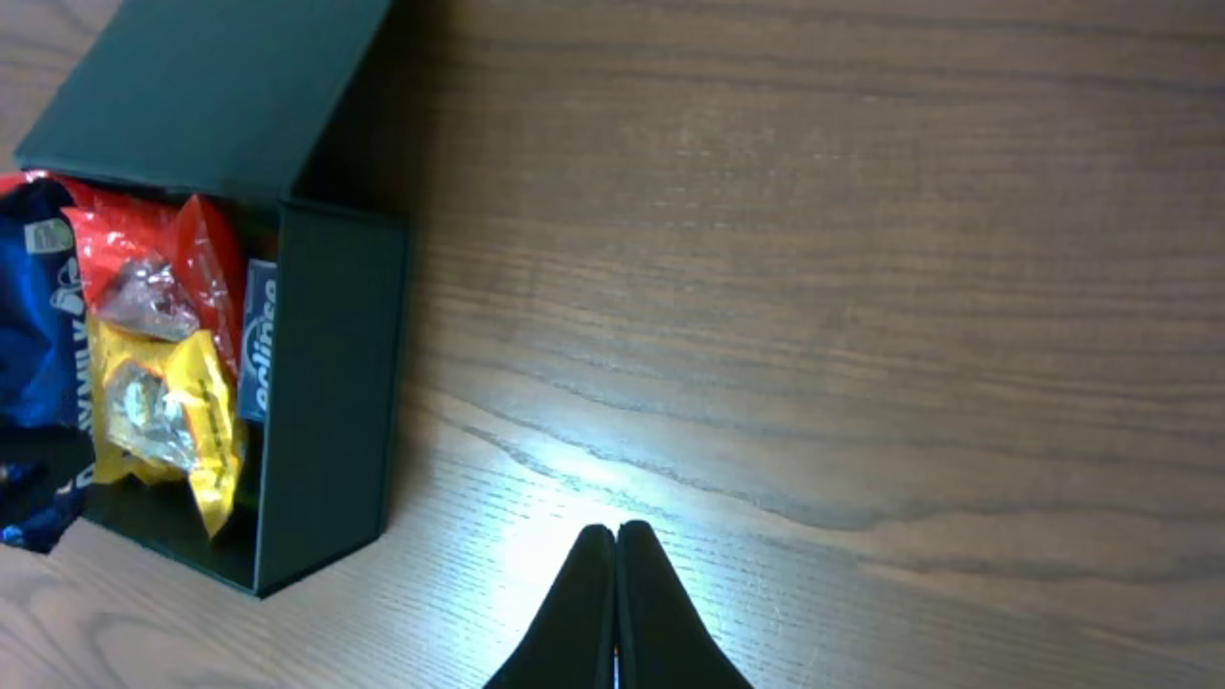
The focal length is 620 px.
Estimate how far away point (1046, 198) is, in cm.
22.5
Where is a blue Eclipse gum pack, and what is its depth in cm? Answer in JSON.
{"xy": [261, 270], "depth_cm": 28.9}
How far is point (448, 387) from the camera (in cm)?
33.0
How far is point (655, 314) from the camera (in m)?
0.284
